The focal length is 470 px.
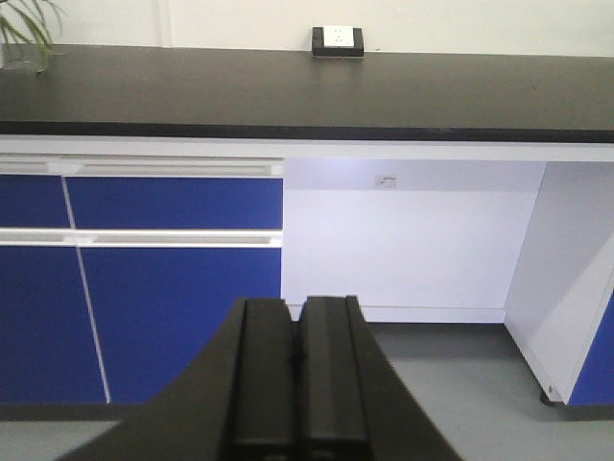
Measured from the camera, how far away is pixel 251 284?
3.132 feet

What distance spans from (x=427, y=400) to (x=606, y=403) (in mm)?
412

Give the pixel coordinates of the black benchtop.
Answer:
(289, 96)

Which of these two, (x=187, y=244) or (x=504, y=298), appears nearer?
(x=187, y=244)

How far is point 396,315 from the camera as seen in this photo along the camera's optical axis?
1.443 m

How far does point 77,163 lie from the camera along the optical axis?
0.834 m

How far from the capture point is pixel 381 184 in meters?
1.238

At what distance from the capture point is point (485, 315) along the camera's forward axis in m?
1.450

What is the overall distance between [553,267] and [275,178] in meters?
0.779

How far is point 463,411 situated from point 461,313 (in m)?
0.317

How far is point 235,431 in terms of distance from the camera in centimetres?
7.5

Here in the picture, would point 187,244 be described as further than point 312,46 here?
No

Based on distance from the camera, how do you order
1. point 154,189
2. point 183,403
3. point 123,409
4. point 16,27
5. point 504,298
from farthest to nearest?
1. point 504,298
2. point 16,27
3. point 123,409
4. point 154,189
5. point 183,403

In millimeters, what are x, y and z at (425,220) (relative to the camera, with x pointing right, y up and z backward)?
(356, -28, -1293)

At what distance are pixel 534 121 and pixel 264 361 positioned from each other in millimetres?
875

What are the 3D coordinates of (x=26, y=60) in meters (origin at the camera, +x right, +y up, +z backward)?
(-0.650, 0.361, -1.152)

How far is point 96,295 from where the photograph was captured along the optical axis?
95.9 centimetres

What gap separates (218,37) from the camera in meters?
1.395
